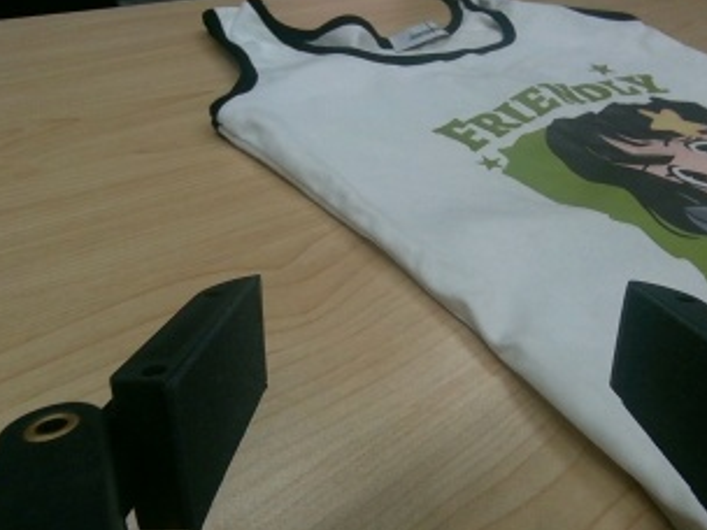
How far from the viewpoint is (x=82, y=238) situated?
199 mm

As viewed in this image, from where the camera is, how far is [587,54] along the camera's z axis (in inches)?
13.92

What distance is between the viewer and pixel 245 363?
0.091 meters

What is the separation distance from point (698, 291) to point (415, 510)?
0.126m

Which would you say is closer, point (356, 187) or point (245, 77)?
point (356, 187)

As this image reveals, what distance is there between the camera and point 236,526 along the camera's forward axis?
119 millimetres

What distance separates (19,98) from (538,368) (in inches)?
11.97

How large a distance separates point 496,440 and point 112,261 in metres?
0.145

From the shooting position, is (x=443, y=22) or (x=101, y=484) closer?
(x=101, y=484)

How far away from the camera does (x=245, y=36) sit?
1.159ft

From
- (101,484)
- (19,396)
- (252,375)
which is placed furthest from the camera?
(19,396)

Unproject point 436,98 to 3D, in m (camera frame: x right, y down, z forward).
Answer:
(0.046, -0.093, 0.279)

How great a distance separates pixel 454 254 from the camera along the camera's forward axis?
0.178 m

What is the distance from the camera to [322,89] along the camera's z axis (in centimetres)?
28.6

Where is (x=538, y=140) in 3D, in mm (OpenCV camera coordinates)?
(95, -64, 254)

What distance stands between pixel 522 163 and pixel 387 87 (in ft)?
0.309

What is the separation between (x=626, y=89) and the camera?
0.308m

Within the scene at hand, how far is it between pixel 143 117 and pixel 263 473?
0.215 m

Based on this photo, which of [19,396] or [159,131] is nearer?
[19,396]

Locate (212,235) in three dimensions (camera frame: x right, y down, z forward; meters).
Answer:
(-0.054, -0.011, 0.200)

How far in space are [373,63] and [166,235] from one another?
0.179m

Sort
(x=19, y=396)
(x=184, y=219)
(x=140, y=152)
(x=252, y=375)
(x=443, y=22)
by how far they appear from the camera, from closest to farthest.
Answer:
(x=252, y=375) < (x=19, y=396) < (x=184, y=219) < (x=140, y=152) < (x=443, y=22)

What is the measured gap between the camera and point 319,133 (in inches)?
9.64
